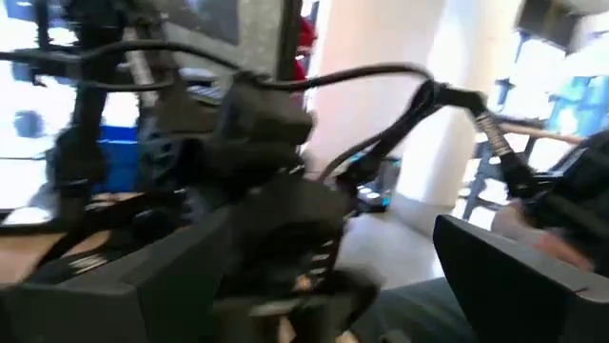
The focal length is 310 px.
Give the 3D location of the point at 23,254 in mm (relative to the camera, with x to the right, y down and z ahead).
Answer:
(-449, 126, 481)

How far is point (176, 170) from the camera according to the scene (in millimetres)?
257

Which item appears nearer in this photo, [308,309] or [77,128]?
[308,309]

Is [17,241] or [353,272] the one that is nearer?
[353,272]

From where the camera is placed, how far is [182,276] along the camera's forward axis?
7.2 centimetres

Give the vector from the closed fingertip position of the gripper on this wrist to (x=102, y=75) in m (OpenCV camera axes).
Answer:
(-0.291, -0.155, 0.307)

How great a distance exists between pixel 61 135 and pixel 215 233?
0.546 meters

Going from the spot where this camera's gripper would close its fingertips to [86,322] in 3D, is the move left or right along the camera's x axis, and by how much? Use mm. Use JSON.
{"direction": "left", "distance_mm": 43}

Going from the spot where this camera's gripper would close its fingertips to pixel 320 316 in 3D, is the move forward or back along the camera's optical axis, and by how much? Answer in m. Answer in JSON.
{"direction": "forward", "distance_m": 0.095}

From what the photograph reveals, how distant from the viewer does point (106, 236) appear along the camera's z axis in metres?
0.551

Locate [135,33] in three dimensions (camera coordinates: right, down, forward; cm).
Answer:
(-19.0, -15.6, 33.7)

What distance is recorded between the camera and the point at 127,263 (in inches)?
2.64

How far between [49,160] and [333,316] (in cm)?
54.8

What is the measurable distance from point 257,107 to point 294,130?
3.2cm

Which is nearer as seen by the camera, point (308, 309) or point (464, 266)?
point (464, 266)

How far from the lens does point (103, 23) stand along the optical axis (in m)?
0.362

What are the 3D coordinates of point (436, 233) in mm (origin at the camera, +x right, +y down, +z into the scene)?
(44, 20, 105)

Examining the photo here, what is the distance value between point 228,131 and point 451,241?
0.538ft

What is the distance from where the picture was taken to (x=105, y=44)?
1.236 feet

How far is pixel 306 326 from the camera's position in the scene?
208 millimetres

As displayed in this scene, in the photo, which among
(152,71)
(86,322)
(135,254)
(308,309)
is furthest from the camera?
(152,71)

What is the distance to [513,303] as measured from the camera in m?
0.071

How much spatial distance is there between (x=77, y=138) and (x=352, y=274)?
0.493m

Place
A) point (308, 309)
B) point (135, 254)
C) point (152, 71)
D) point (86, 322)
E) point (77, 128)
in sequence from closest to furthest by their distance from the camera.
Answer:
1. point (86, 322)
2. point (135, 254)
3. point (308, 309)
4. point (152, 71)
5. point (77, 128)

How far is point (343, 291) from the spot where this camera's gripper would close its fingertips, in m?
0.138

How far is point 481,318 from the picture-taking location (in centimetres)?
8.3

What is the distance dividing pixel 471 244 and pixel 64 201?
0.656 m
